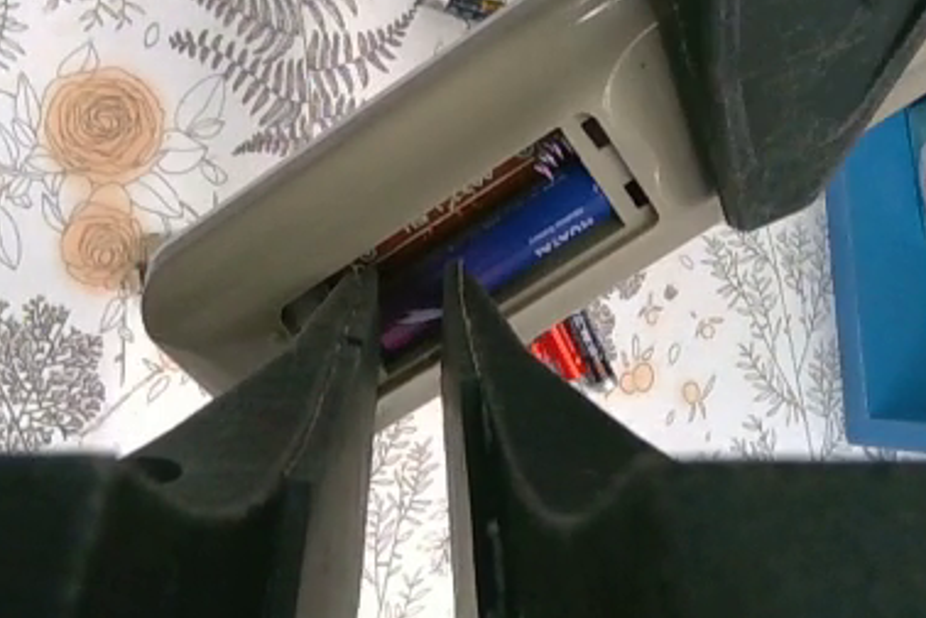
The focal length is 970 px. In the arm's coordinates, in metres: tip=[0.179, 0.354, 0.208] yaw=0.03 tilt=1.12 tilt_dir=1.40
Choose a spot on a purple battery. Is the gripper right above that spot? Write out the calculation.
Purple battery: pixel (498, 253)
Spot straight below the gripper: (406, 291)
Gap right in the picture ≈ 0.011 m
Gap up in the picture ≈ 0.006 m
Picture right, in the arm's axes = (cos(yaw), sin(yaw)) = (cos(0.03), sin(0.03)) = (1.000, 0.030)
Picture up, in the arm's axes = (-sin(yaw), cos(yaw)) = (-0.030, 1.000)
Move = gap right × picture right + gap up × picture up = 0.011 × (1.000, 0.030) + 0.006 × (-0.030, 1.000) = (0.011, 0.006) m
New position = tip + move = (0.179, 0.354) + (0.011, 0.006) = (0.190, 0.360) m
Distance to move = √(0.011² + 0.006²) = 0.013 m
Lined up (within 0.02 m)? 0.013 < 0.02, so yes
